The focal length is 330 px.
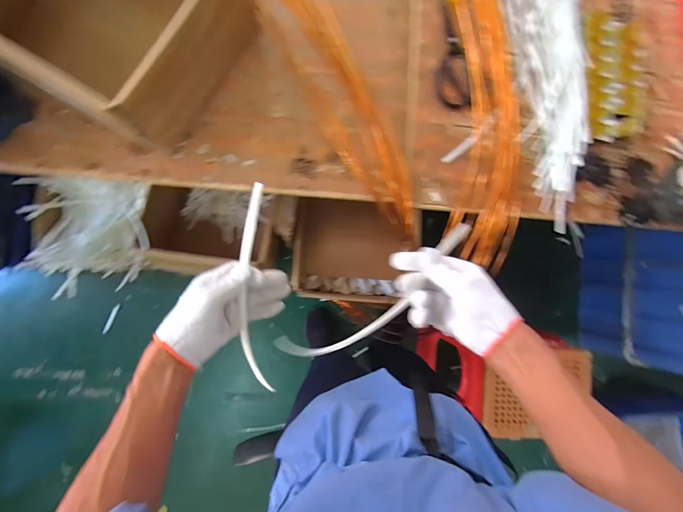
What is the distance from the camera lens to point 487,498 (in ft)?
1.011

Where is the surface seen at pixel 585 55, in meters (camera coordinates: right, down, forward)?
(0.517, -0.425, 0.690)

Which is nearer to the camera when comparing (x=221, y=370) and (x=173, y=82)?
(x=173, y=82)

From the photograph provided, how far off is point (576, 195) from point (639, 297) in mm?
989

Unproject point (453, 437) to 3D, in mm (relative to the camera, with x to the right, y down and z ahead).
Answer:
(143, 232, 416)

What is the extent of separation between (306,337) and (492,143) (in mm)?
1006

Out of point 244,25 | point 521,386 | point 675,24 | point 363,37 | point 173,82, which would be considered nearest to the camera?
point 521,386

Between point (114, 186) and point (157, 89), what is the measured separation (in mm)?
686

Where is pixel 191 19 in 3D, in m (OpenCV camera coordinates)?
(-0.195, -0.309, 0.426)

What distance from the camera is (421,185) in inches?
25.29

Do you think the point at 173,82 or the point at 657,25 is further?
the point at 657,25

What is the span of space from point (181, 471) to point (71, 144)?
1.261 m

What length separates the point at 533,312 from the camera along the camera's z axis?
1.796 meters

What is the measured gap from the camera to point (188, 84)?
0.493m

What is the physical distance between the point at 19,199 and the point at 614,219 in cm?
163.1

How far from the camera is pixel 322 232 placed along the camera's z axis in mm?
862

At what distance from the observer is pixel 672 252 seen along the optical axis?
45.60 inches

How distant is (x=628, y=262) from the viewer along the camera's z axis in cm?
135.3

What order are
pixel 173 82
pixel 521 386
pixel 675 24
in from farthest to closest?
pixel 675 24, pixel 173 82, pixel 521 386

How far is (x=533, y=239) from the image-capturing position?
180.5cm

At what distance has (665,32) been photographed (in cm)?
79.3

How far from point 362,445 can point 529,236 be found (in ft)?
5.851

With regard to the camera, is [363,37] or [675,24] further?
[675,24]
